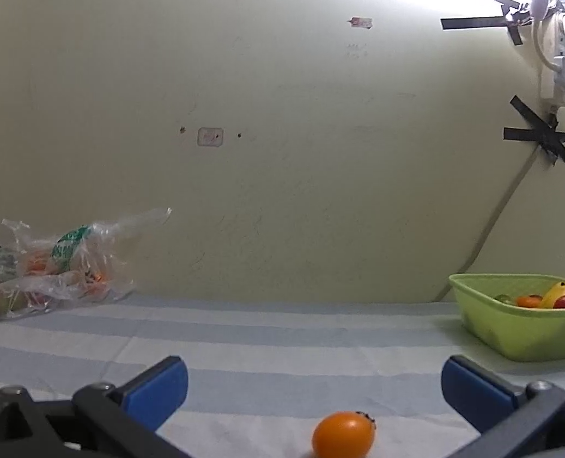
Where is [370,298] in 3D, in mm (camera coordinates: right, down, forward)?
(121, 96, 547)

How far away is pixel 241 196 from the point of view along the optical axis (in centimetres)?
53.4

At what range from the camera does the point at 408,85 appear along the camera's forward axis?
1.694 feet

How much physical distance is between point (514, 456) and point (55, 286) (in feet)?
1.614

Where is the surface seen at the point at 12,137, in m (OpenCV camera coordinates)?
(-0.423, -0.151, 0.520)

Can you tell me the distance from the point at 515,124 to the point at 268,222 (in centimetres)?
39.2

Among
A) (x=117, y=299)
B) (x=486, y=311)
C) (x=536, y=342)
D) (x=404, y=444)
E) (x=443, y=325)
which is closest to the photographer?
(x=404, y=444)

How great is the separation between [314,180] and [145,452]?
0.482 metres

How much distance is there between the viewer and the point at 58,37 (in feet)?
1.658

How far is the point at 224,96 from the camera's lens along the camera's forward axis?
0.519 meters

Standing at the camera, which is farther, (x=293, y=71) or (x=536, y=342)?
(x=293, y=71)

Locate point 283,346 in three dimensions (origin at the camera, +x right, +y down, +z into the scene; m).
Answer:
(0.000, 0.107, 0.360)

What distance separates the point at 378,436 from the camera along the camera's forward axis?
0.701 feet

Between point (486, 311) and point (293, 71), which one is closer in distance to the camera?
point (486, 311)

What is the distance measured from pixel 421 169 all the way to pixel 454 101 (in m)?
0.112

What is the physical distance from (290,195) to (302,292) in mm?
132

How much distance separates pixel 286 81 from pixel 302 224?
19.5 centimetres

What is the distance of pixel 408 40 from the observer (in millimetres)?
509

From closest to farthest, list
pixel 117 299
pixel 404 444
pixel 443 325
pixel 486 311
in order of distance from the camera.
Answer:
pixel 404 444 < pixel 486 311 < pixel 443 325 < pixel 117 299

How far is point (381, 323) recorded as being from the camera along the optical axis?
1.432 feet

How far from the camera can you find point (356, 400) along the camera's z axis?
26.0cm

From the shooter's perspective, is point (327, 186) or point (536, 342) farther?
point (327, 186)

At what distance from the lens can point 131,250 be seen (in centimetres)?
53.6
